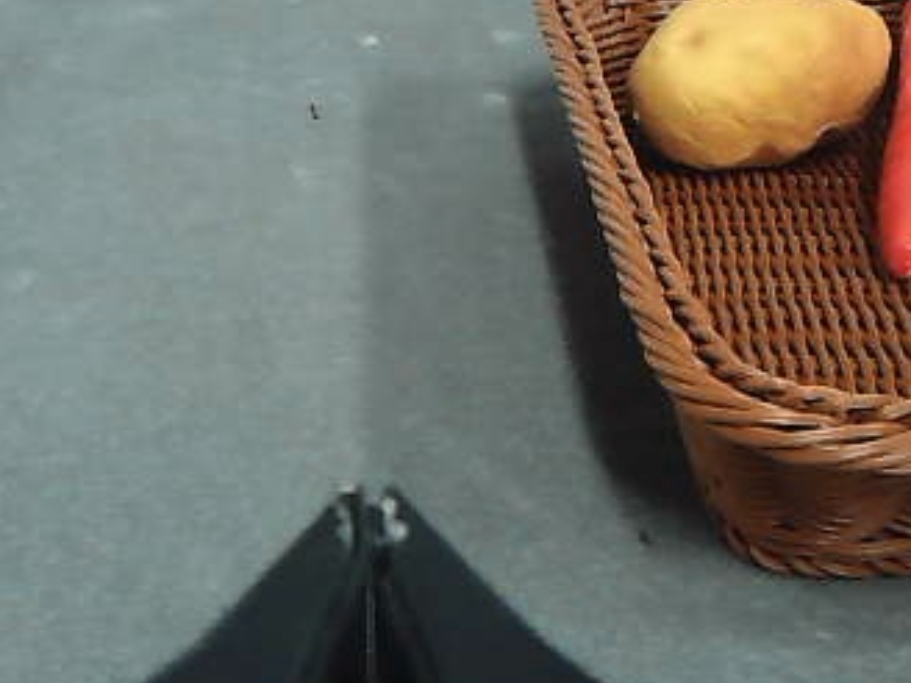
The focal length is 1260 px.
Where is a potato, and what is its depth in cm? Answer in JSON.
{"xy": [748, 73], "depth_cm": 40.9}
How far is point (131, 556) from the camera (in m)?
0.291
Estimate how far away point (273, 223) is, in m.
0.423
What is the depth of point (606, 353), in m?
0.365
